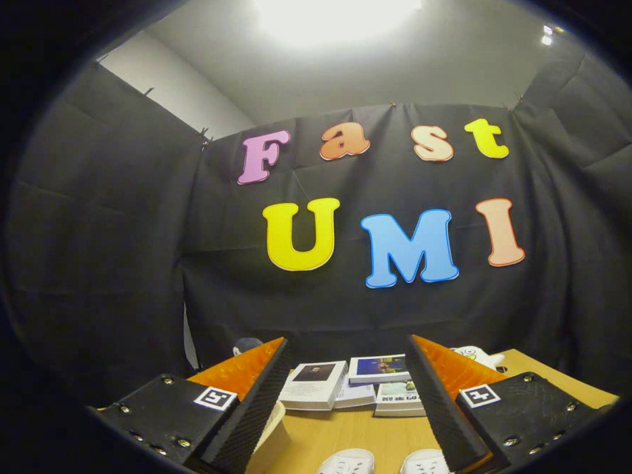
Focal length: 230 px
is the spot at column 278, row 231 closer than 70 inches to the camera
Reply YES or NO.
YES.

Please report the distance between the lens and the spot at column 231, row 182. I need it in inches. Roughly is fine. Just the number.
46

Which of the two, the spot at column 302, row 311 or the spot at column 214, row 187, is further from the camera?
spot at column 214, row 187

Could you estimate how far the spot at column 171, row 298 is from the camera, in inches? Roughly is fine. Just the number.
37

So how far away from us is the spot at column 249, row 332 in this picture, in inches? Roughly is fine. Just the number.
36

